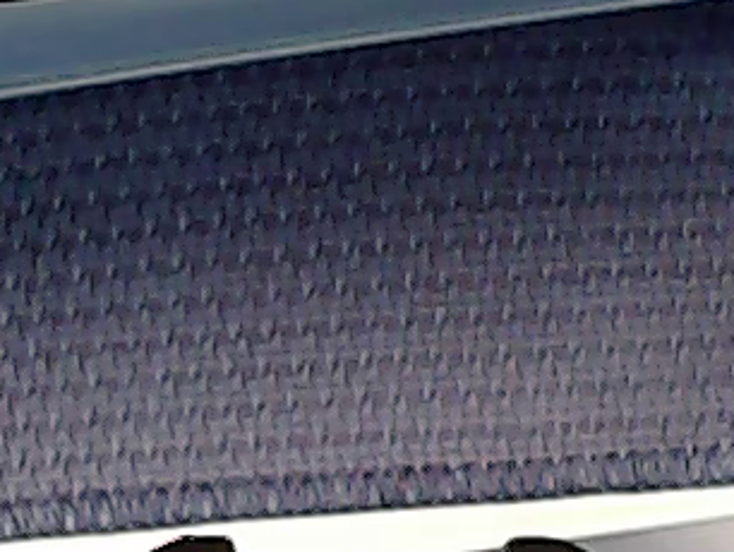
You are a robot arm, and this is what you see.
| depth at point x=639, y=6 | 0.25 m. |
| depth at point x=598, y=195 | 0.25 m. |
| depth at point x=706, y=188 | 0.25 m. |
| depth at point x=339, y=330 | 0.25 m. |
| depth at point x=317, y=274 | 0.25 m. |
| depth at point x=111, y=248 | 0.25 m. |
